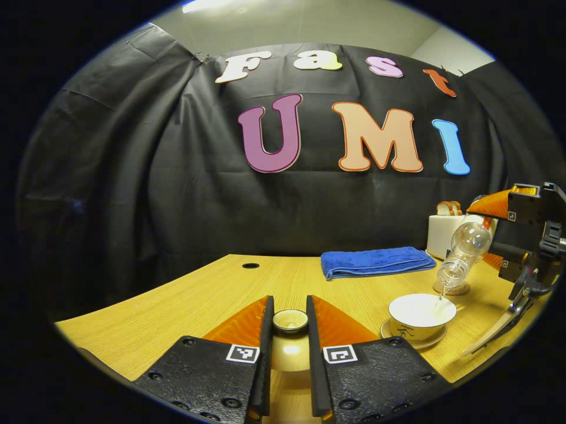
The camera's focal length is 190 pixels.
Compute the depth of the spot at pixel <323, 143> in camera coordinates. Give it in mm. Leave out the unit.
=> 620
Estimate how far from the lens the spot at pixel <342, 194> is. Give it in mm. Leave out the unit.
=> 618
In terms of distance from the camera, by what margin does the spot at pixel <292, 260> exceed the spot at pixel <180, 300> in mm? Leave out the unit.
=> 336
What's the depth of the spot at pixel <322, 218> in this frame in mm? Leave out the unit.
=> 636
Let me know the depth of the spot at pixel <391, 139>. Give it in mm. Leave out the unit.
=> 572
What distance is the spot at pixel <405, 263> from the camera at in mm? Leave out the unit.
=> 427
Can you measure the spot at pixel <342, 194> to the spot at pixel <323, 143> in mm? Leave out the unit.
=> 217
